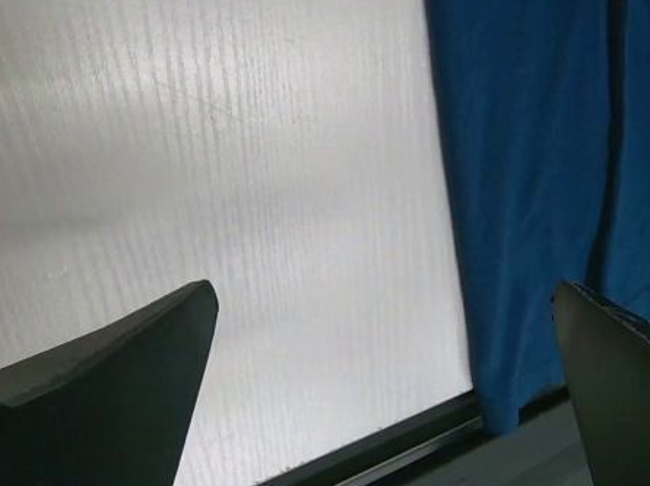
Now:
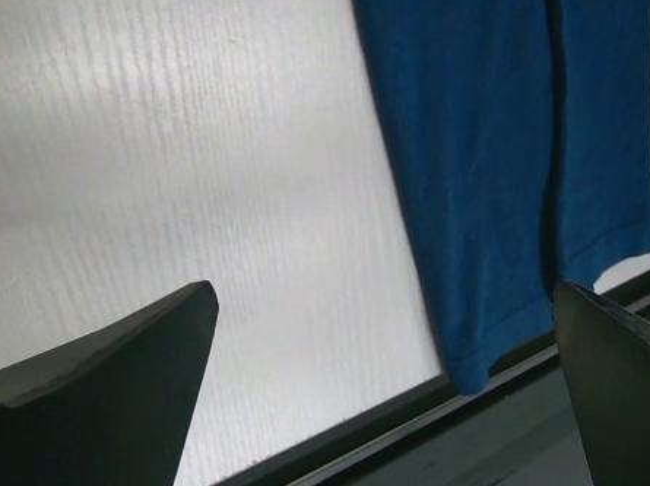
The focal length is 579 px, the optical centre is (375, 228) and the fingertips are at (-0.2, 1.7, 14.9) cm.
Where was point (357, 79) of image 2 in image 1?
[411, 84]
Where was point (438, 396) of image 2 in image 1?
[474, 409]
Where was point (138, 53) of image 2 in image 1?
[197, 48]
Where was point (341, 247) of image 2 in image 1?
[384, 252]
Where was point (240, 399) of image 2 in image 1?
[277, 403]
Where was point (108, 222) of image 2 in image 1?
[159, 218]
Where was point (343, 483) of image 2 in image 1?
out of view
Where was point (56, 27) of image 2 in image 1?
[120, 19]
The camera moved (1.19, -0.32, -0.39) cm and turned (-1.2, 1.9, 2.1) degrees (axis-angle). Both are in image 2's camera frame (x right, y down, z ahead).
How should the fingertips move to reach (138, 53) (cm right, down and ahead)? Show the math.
Match in image 1: (197, 48)
Lens distortion: small
Without the rotation = (197, 48) rotated by (1.2, -1.9, -2.1) degrees = (168, 40)
Parallax in x = 168 - 138 = 30 px
Pixels from centre = 168 - 375 = -207 px
Depth = (focal length * move right - pixels from centre * move ahead) / parallax = (579 * 1.19 - (-207) * (-0.39)) / 30 = (689.01 - 80.73) / 30 = 608.28 / 30 = 20.3 cm
Right of the camera = (x - centre x) * depth / focal length = (138 - 375) * 20.3 / 579 = -8.3 cm
Down from the camera = (y - centre y) * depth / focal length = (53 - 228) * 20.3 / 579 = -6.1 cm
From the fingertips = (right, down, depth) - fingertips = (-8.3, -6.1, 20.3) - (-0.2, 1.7, 14.9) = (-8.1, -7.8, 5.4) cm
Between the fingers? no
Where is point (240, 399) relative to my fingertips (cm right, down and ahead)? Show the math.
Match in image 1: (277, 403)
Lens distortion: small
Without the rotation = (277, 403) rotated by (1.2, -1.9, -2.1) degrees = (264, 395)
Parallax in x = 264 - 240 = 24 px
Pixels from centre = 264 - 375 = -111 px
Depth = (focal length * move right - pixels from centre * move ahead) / parallax = (579 * 1.19 - (-111) * (-0.39)) / 24 = (689.01 - 43.29) / 24 = 645.72 / 24 = 26.9 cm
Right of the camera = (x - centre x) * depth / focal length = (240 - 375) * 26.9 / 579 = -6.3 cm
Down from the camera = (y - centre y) * depth / focal length = (399 - 228) * 26.9 / 579 = 7.9 cm
From the fingertips = (right, down, depth) - fingertips = (-6.3, 7.9, 26.9) - (-0.2, 1.7, 14.9) = (-6.1, 6.2, 12.0) cm
Between the fingers? no
